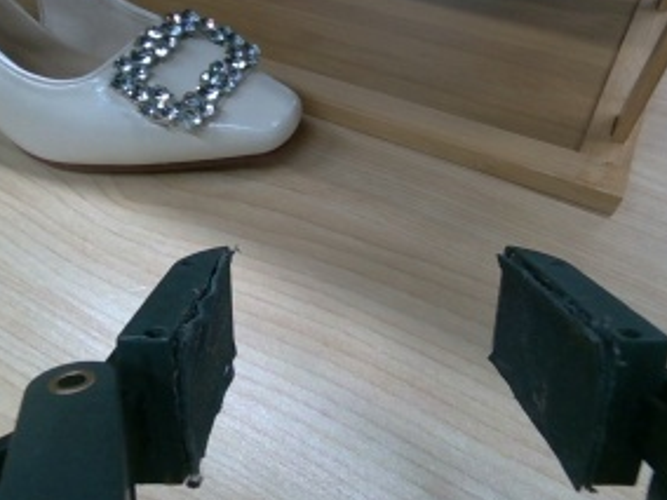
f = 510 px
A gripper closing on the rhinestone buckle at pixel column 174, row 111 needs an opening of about 3.9 centimeters.
